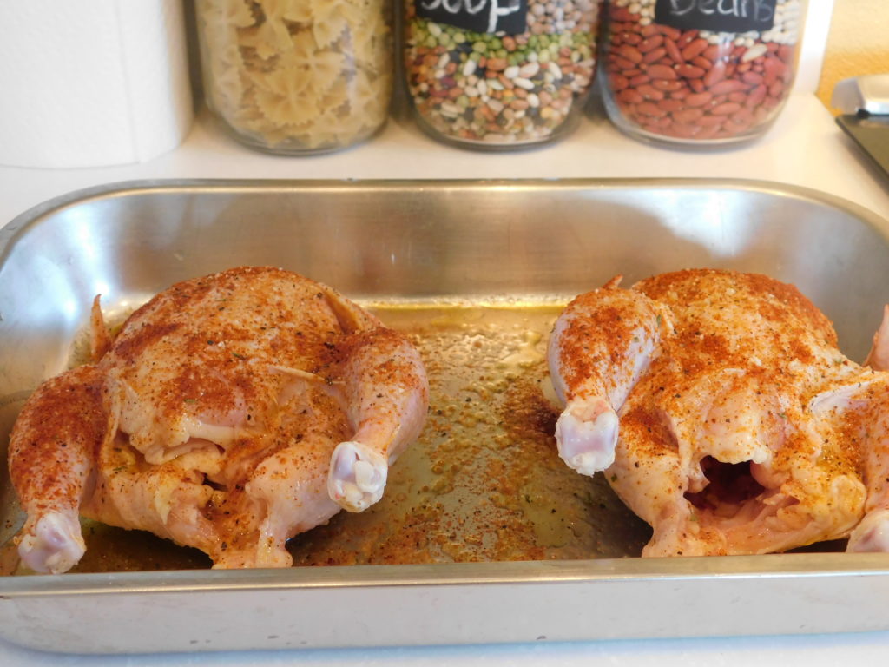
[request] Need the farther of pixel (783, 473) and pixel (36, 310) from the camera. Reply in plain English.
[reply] Pixel (36, 310) is the farther one.
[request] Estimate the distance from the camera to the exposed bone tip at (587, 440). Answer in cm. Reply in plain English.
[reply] That's 60.0 cm.
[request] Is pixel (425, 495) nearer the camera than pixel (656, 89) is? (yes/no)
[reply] Yes.
